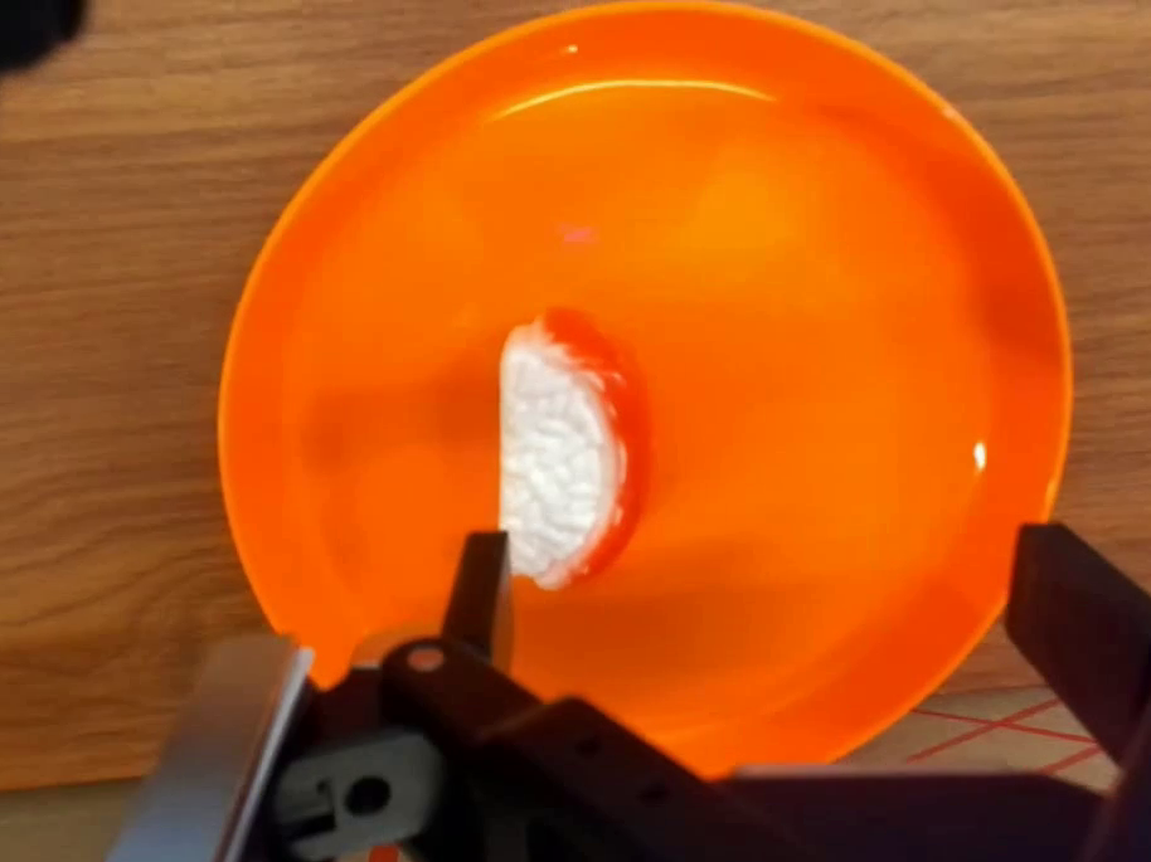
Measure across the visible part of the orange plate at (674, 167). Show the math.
Real size ≈ 18.1 cm
Opposite edges: (250, 278), (1060, 467)
Apparent size = √((1060 - 250)² + (467 - 278)²) = 832 px
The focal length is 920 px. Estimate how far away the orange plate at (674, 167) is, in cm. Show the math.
Depth = focal length · real size / apparent size = 920 · 18.1 / 832 = 20.0 cm
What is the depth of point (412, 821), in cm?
10.5
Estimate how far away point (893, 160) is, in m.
0.198
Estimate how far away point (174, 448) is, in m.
0.214
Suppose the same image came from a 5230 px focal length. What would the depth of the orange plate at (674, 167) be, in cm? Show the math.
Depth = focal length · real size / apparent size = 5230 · 18.1 / 832 = 113.8 cm
